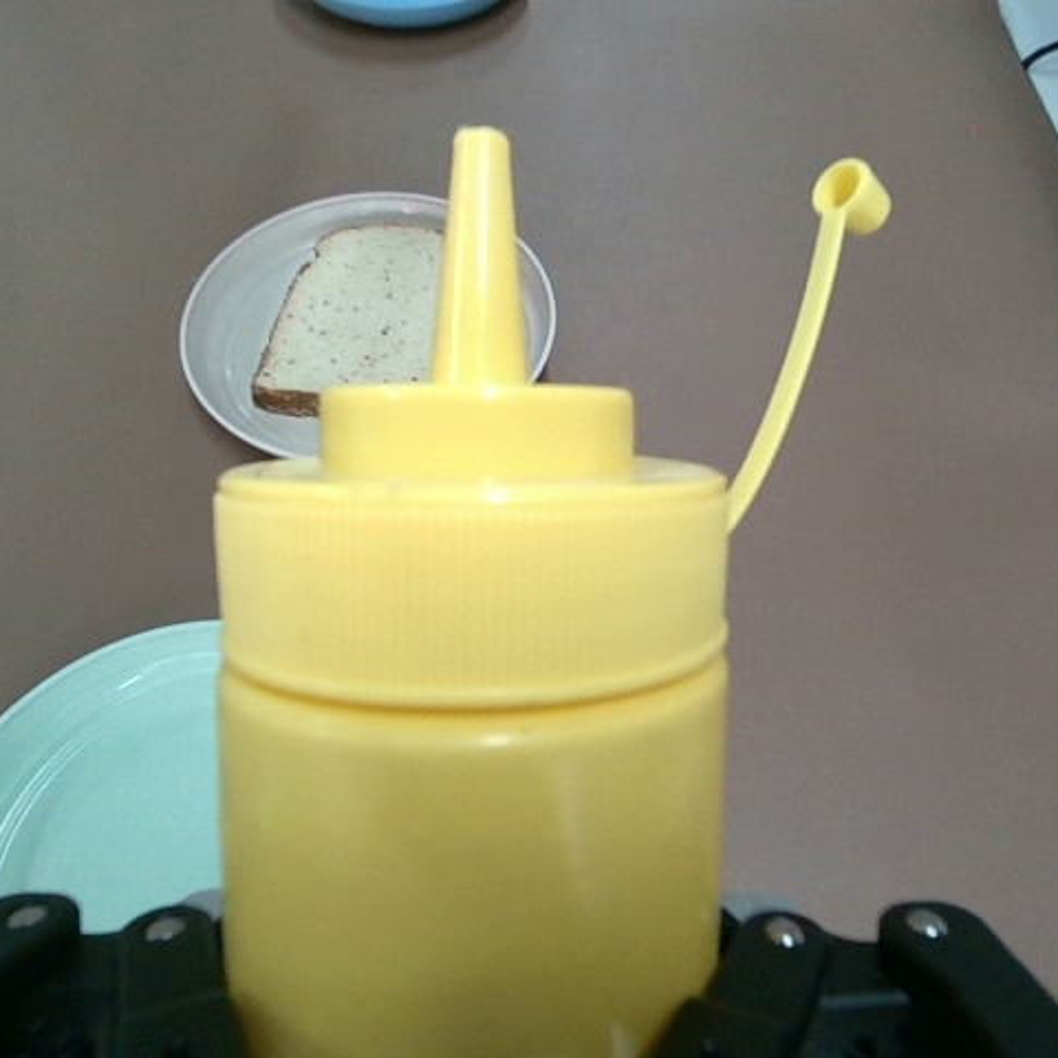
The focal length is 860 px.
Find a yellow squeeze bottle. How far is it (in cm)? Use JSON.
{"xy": [474, 710], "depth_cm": 8.0}
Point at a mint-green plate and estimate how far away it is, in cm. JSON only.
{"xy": [82, 799], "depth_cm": 33.8}
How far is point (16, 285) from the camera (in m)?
0.490
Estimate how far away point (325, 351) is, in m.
0.449
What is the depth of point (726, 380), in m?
0.472
